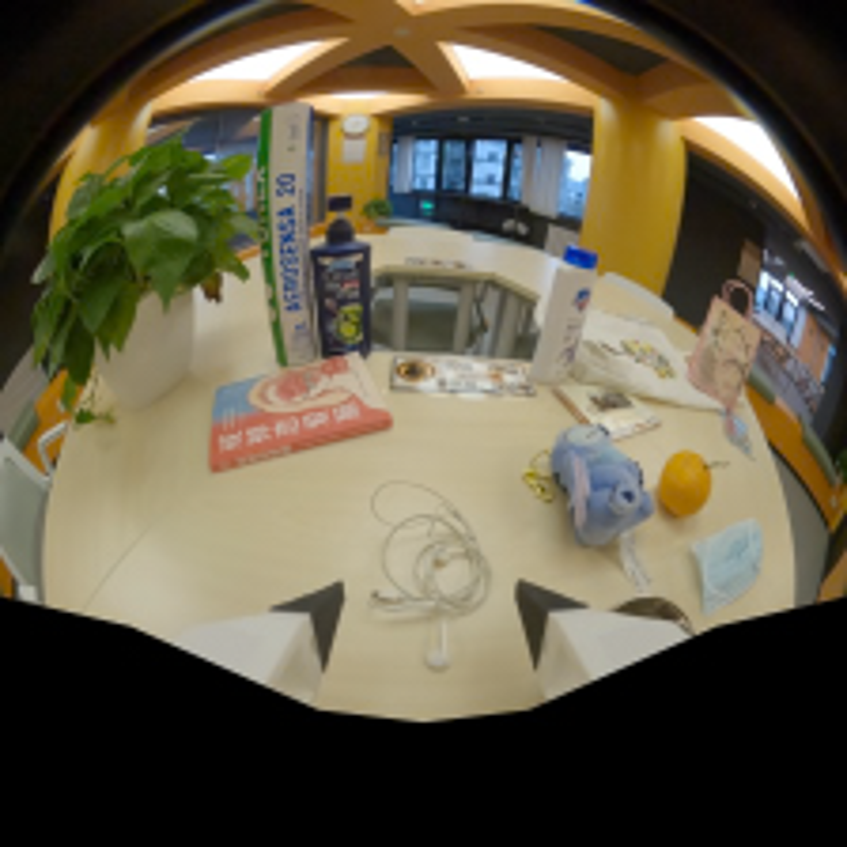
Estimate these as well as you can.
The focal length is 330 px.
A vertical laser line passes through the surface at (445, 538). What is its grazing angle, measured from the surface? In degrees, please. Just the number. 89
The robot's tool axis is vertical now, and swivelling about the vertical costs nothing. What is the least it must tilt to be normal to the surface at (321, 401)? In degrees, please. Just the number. 2
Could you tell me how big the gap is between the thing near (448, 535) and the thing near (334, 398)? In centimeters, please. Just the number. 8.6
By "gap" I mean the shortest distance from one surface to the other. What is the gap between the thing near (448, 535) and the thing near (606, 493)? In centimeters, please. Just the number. 7.2
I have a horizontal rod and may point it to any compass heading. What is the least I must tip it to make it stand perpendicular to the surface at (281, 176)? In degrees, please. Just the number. 3
